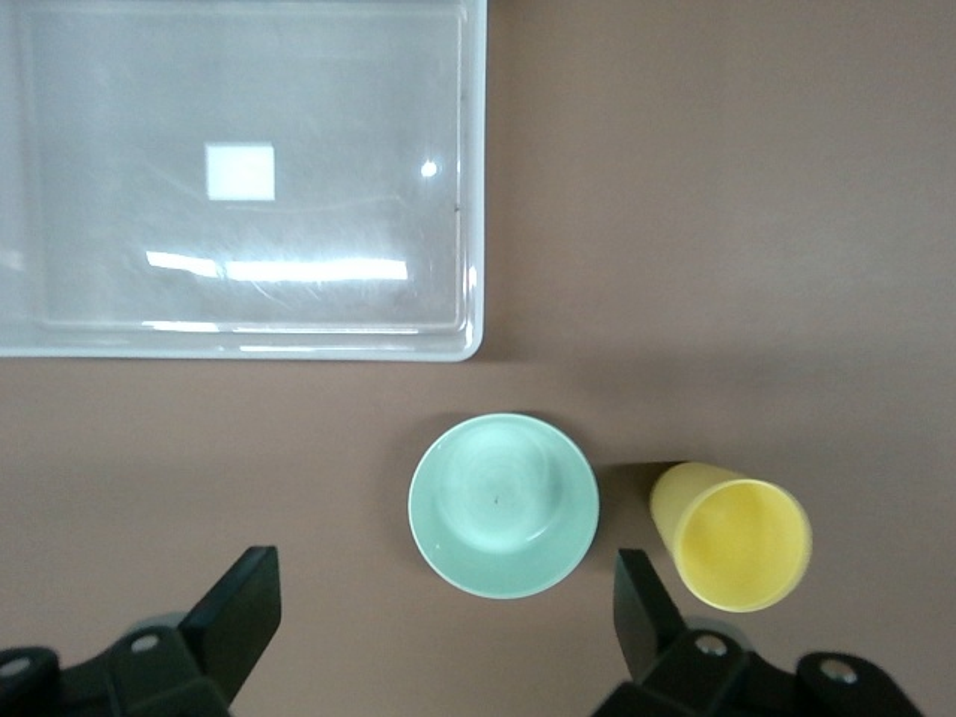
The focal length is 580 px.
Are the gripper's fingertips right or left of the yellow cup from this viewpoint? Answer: left
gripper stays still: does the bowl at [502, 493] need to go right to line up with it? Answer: no
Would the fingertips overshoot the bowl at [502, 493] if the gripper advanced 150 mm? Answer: no
